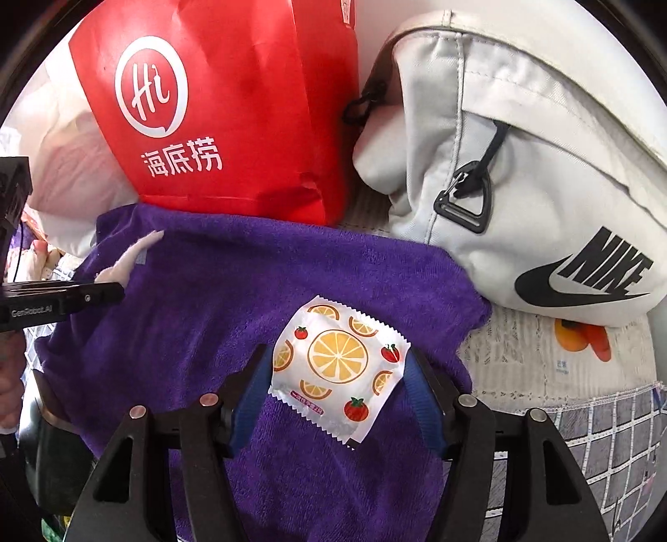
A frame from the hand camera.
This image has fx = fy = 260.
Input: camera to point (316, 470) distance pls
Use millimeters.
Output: Roughly 108 mm from the viewpoint.
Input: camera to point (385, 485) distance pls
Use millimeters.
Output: Roughly 92 mm from the viewpoint.
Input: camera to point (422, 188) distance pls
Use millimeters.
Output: Roughly 141 mm from the viewpoint.
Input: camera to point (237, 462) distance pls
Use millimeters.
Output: Roughly 114 mm from the viewpoint.
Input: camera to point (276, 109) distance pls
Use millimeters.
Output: Roughly 112 mm from the viewpoint.
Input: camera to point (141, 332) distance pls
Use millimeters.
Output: Roughly 165 mm from the viewpoint.
